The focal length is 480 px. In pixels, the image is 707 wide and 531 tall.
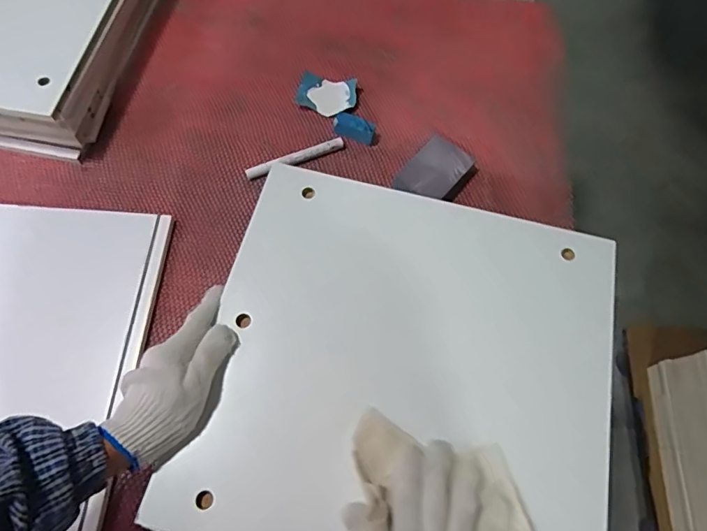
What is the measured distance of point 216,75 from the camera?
0.803 m

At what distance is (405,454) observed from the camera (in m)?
0.414

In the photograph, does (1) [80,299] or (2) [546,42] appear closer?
(1) [80,299]

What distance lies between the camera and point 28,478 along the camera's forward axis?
1.111 ft

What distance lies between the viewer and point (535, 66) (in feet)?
2.584

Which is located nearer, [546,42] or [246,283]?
[246,283]

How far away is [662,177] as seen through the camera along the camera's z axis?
5.396ft

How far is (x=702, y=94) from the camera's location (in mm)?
1592

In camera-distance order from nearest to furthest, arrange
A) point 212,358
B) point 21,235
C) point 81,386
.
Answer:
point 212,358 < point 21,235 < point 81,386

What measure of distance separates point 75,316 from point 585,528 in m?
0.713

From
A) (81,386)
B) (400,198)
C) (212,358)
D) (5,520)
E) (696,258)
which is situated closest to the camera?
(5,520)

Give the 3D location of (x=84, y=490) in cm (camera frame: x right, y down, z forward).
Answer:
(-20.5, 17.1, 36.8)

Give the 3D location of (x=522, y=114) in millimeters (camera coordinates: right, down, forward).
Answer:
(273, -244, 780)

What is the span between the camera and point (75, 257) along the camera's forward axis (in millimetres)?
690

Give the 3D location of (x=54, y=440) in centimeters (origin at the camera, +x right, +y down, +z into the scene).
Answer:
(-22.5, 13.2, 36.5)

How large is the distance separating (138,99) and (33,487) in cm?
58.6

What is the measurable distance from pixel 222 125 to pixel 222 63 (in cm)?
15.5

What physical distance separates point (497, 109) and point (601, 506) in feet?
1.965

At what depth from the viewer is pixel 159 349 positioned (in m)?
0.428

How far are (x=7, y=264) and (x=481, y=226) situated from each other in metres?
0.661

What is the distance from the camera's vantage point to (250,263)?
0.568 meters

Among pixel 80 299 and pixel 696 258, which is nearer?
pixel 80 299

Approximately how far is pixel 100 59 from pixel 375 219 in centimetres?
48.7
